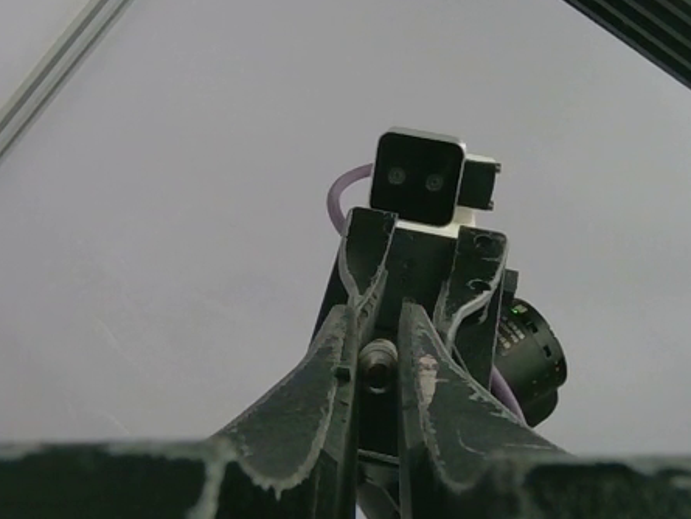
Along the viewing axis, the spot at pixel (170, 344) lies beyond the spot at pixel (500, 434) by 0.779m.
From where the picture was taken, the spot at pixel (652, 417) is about 0.771m away.
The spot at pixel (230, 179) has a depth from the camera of 0.859m.
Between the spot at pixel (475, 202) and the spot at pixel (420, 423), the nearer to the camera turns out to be the spot at pixel (420, 423).
